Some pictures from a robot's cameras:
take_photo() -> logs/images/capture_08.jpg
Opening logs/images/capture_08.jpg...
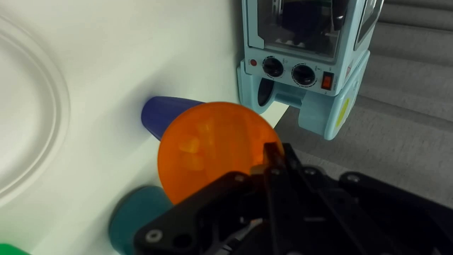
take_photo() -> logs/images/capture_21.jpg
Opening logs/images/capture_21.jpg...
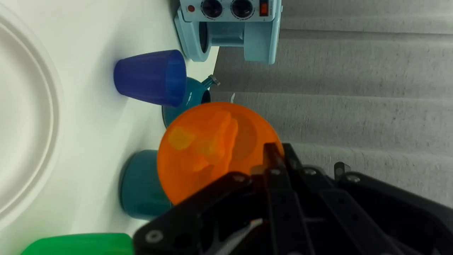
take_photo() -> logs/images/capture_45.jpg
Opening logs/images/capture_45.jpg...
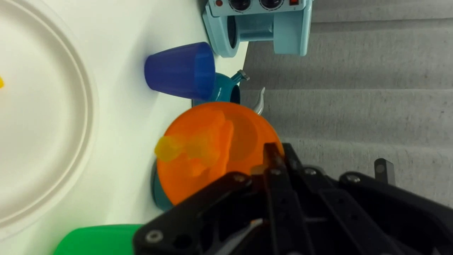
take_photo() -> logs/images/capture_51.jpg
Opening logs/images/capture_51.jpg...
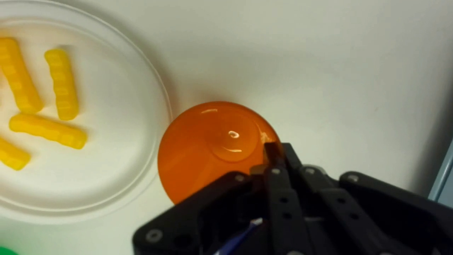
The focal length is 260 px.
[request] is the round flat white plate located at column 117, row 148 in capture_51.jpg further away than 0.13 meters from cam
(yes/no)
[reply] yes
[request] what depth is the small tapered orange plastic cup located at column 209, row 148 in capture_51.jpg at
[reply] Its depth is about 0.180 meters.
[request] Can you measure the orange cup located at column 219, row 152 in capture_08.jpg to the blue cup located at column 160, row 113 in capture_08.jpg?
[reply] The distance is about 0.177 meters.
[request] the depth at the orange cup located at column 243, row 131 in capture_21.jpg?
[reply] Around 0.180 meters.
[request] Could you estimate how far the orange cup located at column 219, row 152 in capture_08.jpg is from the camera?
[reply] Depth: 0.176 meters.
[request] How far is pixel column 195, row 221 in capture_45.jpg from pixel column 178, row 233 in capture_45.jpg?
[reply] 0.008 meters
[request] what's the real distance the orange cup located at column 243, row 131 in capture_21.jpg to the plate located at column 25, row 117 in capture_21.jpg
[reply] About 0.190 meters, straight-line.
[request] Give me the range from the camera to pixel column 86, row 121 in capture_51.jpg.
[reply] The camera is 0.217 meters from pixel column 86, row 121 in capture_51.jpg.
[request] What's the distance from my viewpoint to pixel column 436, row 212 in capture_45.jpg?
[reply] Looks like 0.097 meters.
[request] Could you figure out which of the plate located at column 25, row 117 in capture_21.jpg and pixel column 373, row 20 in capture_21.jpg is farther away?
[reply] Pixel column 373, row 20 in capture_21.jpg.
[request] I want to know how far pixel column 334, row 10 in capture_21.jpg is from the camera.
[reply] Looks like 1.388 meters.
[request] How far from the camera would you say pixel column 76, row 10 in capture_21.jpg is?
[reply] Looks like 0.272 meters.
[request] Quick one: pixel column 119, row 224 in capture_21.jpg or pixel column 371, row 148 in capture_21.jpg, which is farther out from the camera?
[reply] Pixel column 371, row 148 in capture_21.jpg is the more distant one.
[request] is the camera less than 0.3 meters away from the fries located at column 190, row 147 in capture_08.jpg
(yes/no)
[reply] yes
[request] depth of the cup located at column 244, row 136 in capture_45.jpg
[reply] Around 0.179 meters.
